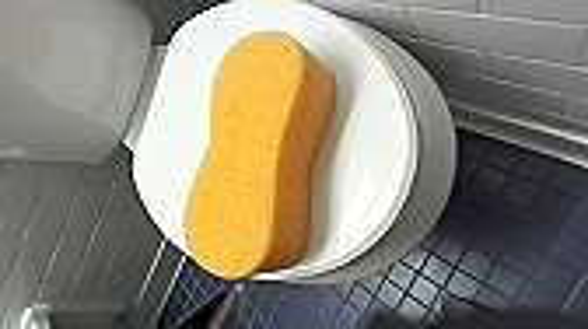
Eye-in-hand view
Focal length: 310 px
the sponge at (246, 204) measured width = 10.0 cm
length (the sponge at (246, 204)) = 22.3 cm
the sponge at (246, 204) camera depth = 27.3 cm
